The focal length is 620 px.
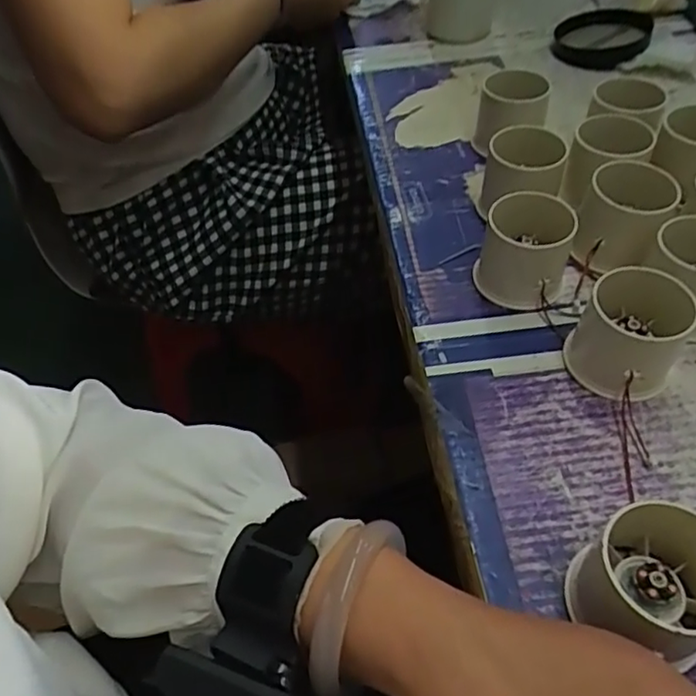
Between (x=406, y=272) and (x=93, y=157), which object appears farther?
(x=93, y=157)

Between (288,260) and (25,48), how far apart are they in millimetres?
289

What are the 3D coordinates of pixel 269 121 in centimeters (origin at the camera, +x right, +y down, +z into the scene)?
(-8.5, -24.8, 66.7)

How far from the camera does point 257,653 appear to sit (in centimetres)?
24.1

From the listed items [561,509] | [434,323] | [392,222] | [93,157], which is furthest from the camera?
[93,157]

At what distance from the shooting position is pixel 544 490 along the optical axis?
1.021 feet

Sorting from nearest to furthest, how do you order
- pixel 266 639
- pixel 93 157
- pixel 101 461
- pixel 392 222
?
pixel 266 639 → pixel 101 461 → pixel 392 222 → pixel 93 157

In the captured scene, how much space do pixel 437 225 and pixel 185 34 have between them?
28.3 centimetres

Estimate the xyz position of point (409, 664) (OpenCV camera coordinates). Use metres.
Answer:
(0.020, 0.105, 0.208)

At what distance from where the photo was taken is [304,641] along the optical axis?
23.4 centimetres

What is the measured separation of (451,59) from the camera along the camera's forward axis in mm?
601

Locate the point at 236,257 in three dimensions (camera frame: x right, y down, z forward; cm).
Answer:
(-11.3, -9.2, 62.2)

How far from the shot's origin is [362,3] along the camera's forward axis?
0.66 m

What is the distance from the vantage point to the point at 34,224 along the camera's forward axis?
2.381ft

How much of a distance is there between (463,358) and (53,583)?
252 mm

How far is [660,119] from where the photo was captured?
439 mm

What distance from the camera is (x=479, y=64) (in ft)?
1.92

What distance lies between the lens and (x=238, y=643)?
9.60 inches

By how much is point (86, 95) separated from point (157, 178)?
164 millimetres

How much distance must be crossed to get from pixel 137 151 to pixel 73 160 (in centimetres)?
6.0

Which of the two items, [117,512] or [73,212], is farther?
[73,212]

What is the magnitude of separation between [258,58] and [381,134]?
235 mm

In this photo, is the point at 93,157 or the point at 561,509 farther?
the point at 93,157
